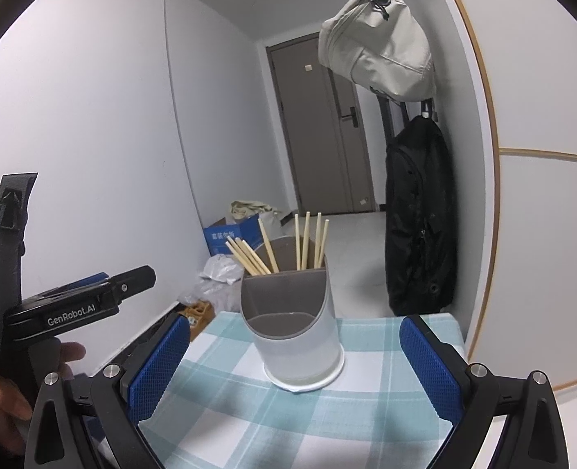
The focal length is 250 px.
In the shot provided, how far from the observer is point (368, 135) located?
7.419ft

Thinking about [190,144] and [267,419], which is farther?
[190,144]

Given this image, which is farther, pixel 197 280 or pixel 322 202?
pixel 322 202

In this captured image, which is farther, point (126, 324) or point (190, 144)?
point (190, 144)

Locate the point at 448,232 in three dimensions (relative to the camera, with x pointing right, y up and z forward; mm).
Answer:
(318, 7, 432)

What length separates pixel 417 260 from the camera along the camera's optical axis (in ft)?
1.520

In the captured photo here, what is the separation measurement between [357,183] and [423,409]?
2.462m

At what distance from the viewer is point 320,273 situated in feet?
0.943

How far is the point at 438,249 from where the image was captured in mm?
437

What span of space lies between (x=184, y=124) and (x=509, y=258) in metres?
1.667

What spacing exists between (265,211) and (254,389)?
144.9cm

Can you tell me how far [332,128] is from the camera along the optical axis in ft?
7.782

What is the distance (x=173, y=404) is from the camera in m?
0.273

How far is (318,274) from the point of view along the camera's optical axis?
28.9 cm

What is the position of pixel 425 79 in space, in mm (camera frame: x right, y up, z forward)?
(222, 259, 314)

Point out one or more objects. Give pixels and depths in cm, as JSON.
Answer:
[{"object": "holder", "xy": [298, 339], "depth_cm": 24.7}]

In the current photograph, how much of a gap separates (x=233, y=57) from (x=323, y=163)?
1424 mm

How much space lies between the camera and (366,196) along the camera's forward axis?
2503 millimetres
